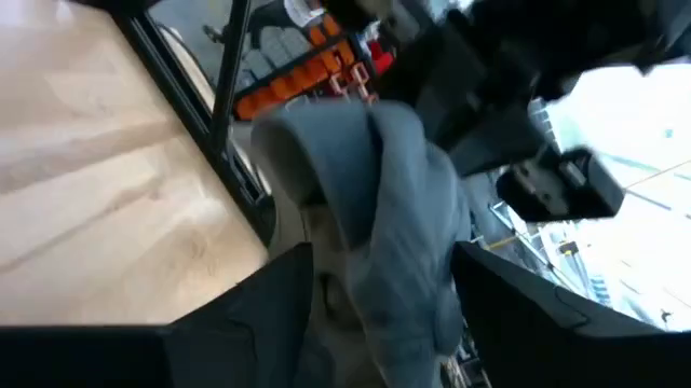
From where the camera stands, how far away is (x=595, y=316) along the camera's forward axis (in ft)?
0.20

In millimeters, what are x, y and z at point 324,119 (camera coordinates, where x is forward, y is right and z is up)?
(103, -7, 23)

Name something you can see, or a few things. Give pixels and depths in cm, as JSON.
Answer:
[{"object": "hat", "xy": [377, 253], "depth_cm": 9.4}]

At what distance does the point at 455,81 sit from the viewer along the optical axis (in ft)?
0.50

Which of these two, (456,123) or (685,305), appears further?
(685,305)

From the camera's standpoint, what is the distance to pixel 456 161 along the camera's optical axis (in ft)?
0.54

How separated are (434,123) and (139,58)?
499mm

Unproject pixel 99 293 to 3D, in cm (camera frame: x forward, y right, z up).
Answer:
(27.5, -19.8, -7.7)

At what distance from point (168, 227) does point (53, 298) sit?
146 mm

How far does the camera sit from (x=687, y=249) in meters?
3.14

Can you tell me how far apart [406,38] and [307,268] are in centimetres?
13.2

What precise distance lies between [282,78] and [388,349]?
8.367ft

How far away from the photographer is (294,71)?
2428 millimetres

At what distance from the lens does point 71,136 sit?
0.32 metres

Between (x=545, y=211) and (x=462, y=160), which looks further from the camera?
(x=545, y=211)

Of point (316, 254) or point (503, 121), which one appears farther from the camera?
point (503, 121)

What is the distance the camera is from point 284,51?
8.313 ft

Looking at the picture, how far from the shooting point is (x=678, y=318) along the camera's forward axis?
3439mm
